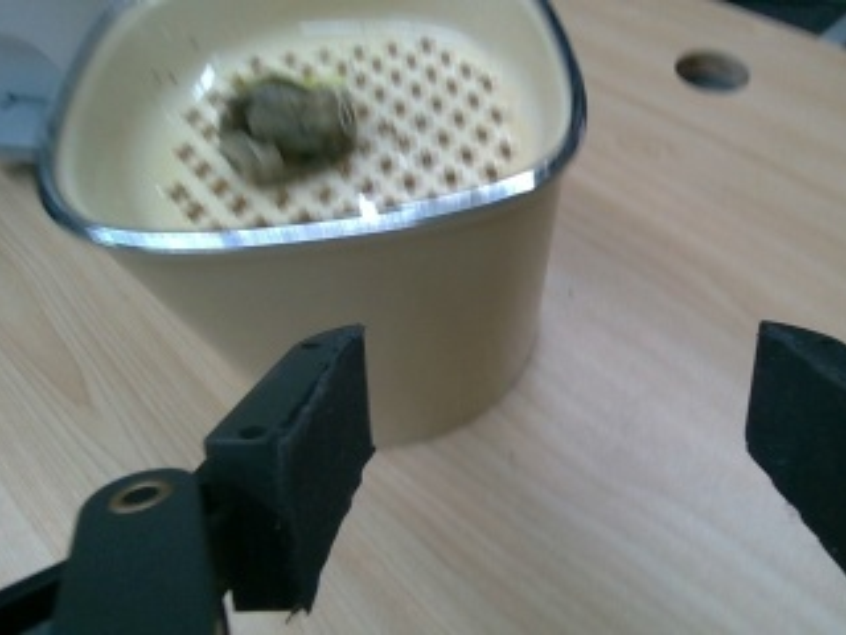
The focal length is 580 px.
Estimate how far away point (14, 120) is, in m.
0.307
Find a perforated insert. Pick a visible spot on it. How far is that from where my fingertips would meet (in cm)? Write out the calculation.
Where the fingertips would meet: pixel (554, 350), depth ≈ 11.2 cm
Perforated insert: pixel (437, 149), depth ≈ 18.2 cm
Ahead = object depth − fingertip depth = 18.2 − 11.2 = 7.0 cm
Right of the fingertips ≈ -3.2 cm
Down from the fingertips ≈ -6.0 cm
Distance = √(ahead² + right² + down²) = √(7.0² + (-3.2)² + (-6.0)²) = 9.8 cm
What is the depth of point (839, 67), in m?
0.386
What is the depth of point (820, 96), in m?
0.368
